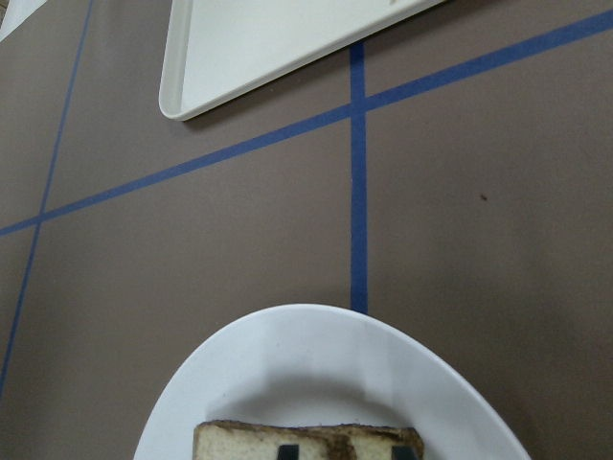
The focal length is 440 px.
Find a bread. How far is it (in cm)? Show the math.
Location: (220, 440)
Opposite edges: (194, 440), (420, 440)
Size in pixels = 420 - 194 = 226 px
Actual size ~ 10.4 cm
Distance from the camera = focal length * actual size / size in pixels = 440 * 10.4 / 226 = 20.2 cm
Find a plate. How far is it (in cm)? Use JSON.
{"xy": [288, 364], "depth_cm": 22.0}
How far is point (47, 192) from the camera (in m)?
0.502
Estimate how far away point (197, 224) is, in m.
0.332
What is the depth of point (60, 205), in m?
0.473
